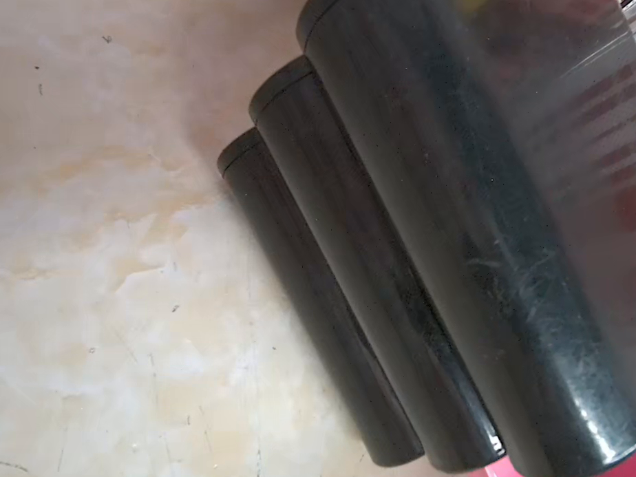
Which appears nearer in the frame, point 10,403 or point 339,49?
point 339,49

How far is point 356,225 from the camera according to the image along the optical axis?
21.0cm

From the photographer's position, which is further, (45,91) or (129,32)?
(129,32)

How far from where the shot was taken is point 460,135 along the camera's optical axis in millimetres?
153

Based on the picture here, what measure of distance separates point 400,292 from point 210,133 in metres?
0.172

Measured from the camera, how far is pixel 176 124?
308 millimetres

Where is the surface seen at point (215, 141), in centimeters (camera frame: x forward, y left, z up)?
(31.6, 6.0, 5.6)

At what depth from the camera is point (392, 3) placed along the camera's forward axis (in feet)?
0.514

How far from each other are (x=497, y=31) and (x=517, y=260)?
0.258ft

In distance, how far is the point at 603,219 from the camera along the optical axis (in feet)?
0.533

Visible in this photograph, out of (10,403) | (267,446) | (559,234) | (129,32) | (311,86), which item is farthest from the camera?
(129,32)

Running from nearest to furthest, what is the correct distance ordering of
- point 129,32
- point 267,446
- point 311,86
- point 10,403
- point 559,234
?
1. point 559,234
2. point 311,86
3. point 10,403
4. point 267,446
5. point 129,32

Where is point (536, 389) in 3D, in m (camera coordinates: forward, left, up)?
(0.149, -0.077, -0.050)

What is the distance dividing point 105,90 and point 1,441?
0.572 ft

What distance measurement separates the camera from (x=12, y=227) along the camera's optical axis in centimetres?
25.8

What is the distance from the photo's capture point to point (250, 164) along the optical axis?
0.869 feet

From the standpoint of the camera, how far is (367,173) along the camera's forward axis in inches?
7.93

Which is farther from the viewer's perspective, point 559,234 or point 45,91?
point 45,91

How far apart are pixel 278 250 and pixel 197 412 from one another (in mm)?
91

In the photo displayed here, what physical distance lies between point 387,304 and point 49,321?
0.530 feet

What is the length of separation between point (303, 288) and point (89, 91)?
156 mm

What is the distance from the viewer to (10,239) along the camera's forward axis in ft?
0.838

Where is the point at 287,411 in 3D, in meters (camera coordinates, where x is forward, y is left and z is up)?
(0.280, 0.016, -0.097)
